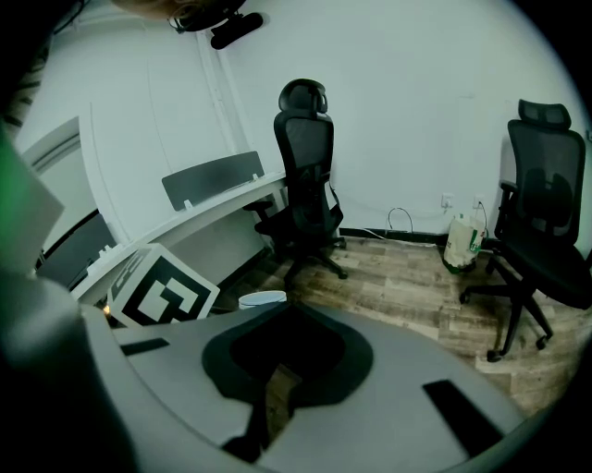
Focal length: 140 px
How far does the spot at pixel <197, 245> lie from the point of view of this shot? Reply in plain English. Relative to the camera, the spot at pixel <197, 245> sits at a depth of 96.8 centimetres.
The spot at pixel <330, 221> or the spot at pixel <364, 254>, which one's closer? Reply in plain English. Of the spot at pixel <364, 254> and the spot at pixel <330, 221>, the one in front from the camera's view is the spot at pixel <330, 221>.
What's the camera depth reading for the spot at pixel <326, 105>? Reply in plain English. Seen from the camera, the spot at pixel <326, 105> lies at a depth of 52.9 centimetres.
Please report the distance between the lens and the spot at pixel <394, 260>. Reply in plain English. Looking through the camera, the spot at pixel <394, 260> is about 91.1 centimetres away.
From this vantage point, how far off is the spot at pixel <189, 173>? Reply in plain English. From where the picture was taken, the spot at pixel <189, 173> is about 76.9 centimetres away.
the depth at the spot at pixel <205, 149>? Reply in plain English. From the look of it, the spot at pixel <205, 149> is 93.1 centimetres from the camera.
